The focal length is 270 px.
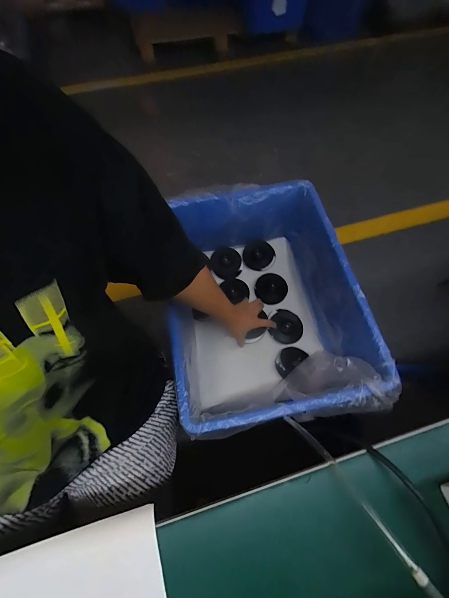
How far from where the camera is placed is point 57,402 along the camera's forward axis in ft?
1.104

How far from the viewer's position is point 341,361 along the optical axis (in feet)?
1.873

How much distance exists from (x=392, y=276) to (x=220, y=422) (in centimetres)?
122.1

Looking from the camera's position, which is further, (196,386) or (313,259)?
(313,259)

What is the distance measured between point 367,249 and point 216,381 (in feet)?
3.534

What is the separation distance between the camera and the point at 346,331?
0.630 metres

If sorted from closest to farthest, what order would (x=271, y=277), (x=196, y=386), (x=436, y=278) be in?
(x=196, y=386) → (x=271, y=277) → (x=436, y=278)

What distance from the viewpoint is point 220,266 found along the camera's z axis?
82.7 centimetres

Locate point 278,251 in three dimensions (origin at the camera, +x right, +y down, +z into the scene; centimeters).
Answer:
(17.5, -15.7, 88.0)

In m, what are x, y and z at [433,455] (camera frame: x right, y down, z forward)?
(0.244, 0.183, 0.313)

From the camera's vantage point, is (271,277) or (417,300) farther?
(417,300)

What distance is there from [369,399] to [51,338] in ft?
1.664

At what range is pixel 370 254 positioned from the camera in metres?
1.329

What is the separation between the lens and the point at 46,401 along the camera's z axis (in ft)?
1.048

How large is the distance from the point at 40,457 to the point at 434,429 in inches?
19.65

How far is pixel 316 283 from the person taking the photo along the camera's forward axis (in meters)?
0.759

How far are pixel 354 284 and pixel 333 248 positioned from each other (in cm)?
10.1

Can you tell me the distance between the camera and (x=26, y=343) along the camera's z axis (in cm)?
23.7

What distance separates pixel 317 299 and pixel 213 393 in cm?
38.8

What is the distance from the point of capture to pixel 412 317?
50.81 inches

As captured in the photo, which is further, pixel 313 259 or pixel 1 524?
pixel 313 259

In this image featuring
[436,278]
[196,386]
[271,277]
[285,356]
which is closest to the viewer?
[196,386]

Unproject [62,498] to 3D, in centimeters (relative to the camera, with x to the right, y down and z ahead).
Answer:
(-28.6, 35.2, 47.4)
